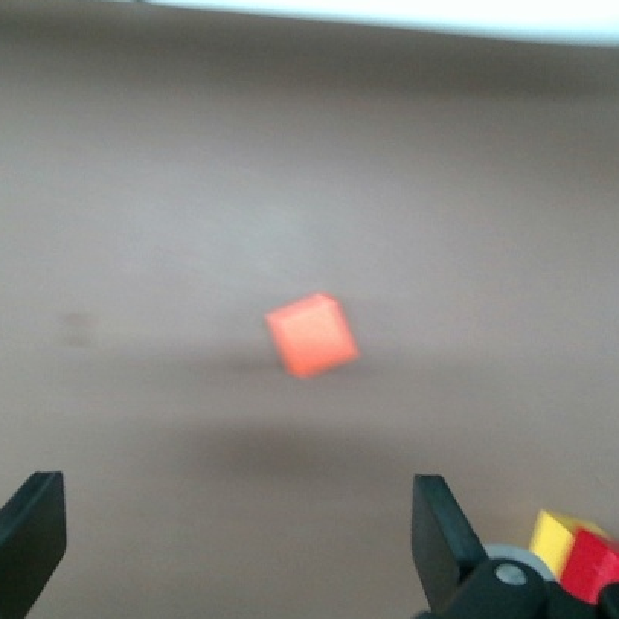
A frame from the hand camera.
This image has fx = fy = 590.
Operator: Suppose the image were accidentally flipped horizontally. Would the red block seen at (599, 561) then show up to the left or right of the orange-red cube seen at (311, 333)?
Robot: left
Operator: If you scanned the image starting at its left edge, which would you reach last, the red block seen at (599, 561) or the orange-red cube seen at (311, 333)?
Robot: the red block
